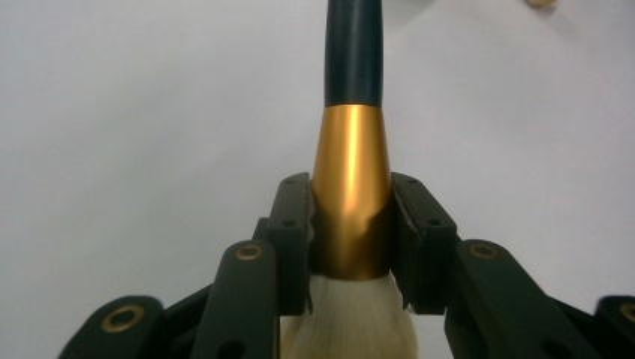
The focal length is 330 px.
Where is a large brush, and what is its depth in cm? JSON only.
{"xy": [358, 325], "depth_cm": 7.5}
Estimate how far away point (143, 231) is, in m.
0.157
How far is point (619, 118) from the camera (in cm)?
24.8
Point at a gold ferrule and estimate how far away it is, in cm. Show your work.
Location: (351, 186)
Edges: (313, 192), (391, 192)
Size in pixels = 391 - 313 = 78 px
Actual size ~ 1.8 cm
Depth = focal length * actual size / size in pixels = 330 * 1.8 / 78 = 7.6 cm
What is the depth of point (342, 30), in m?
0.076
